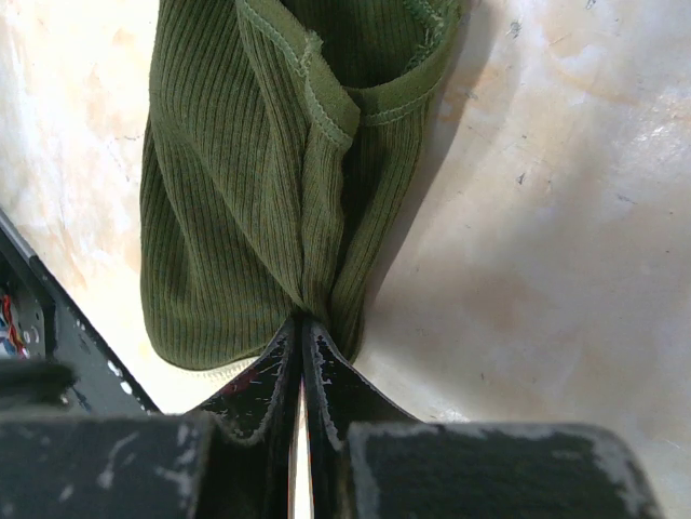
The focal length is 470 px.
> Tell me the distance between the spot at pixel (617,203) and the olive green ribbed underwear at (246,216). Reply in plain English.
The estimated distance from the olive green ribbed underwear at (246,216) to the spot at pixel (617,203) is 3.5 inches.
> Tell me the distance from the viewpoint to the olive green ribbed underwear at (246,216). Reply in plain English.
Measured from the camera, the olive green ribbed underwear at (246,216) is 5.2 inches away.
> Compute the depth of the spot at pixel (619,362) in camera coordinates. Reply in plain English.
The depth of the spot at pixel (619,362) is 4.0 inches.
